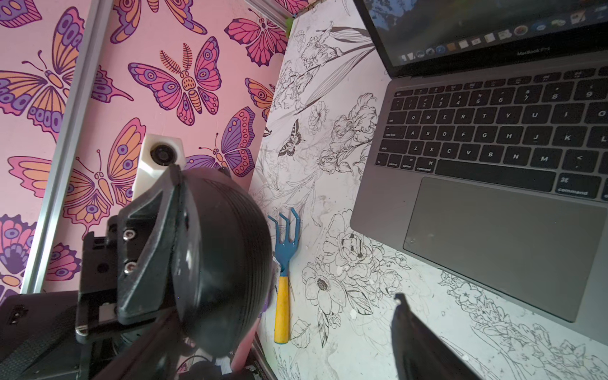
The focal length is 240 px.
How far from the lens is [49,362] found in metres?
0.157

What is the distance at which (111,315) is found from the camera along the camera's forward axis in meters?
0.135

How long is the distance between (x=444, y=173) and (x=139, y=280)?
0.299 m

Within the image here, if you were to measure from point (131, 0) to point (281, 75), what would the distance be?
0.349 metres

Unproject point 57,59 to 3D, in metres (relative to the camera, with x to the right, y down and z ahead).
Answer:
(-0.475, -0.235, 0.423)

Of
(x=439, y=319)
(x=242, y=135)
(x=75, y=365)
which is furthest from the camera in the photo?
(x=242, y=135)

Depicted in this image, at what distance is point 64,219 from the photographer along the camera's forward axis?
1.559 feet

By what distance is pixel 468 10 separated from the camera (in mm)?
242

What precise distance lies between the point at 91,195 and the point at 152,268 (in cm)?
53.5

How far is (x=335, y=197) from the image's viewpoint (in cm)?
41.0

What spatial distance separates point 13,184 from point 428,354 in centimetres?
69.1

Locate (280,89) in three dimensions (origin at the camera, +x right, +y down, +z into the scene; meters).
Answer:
(-0.062, -0.241, 0.611)

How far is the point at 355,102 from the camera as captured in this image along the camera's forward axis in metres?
0.413

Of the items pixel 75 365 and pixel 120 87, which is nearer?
pixel 75 365

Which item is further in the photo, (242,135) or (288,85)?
(242,135)

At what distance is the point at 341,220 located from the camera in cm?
39.4

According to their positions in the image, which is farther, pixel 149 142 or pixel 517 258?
pixel 517 258

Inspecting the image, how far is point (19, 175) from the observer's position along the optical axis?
0.423 m

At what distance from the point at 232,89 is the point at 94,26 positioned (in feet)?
0.979

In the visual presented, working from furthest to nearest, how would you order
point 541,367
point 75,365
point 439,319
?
point 439,319 → point 541,367 → point 75,365

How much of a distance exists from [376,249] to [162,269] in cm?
27.8

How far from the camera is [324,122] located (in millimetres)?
462

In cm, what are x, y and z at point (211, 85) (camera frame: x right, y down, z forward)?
(-24.0, -25.0, 60.1)
